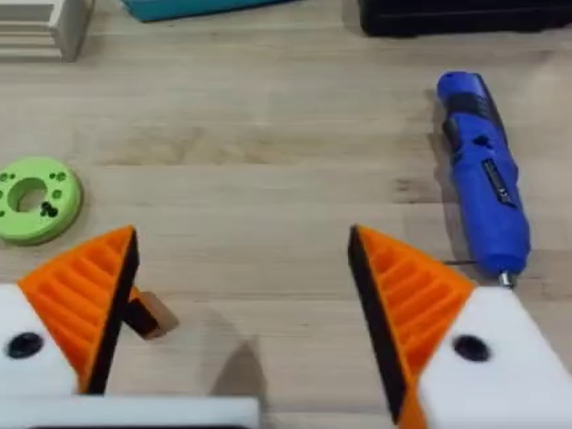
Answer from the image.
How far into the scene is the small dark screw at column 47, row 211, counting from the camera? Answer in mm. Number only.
422
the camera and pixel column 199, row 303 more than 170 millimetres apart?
Yes.
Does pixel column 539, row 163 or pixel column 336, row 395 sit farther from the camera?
pixel column 539, row 163
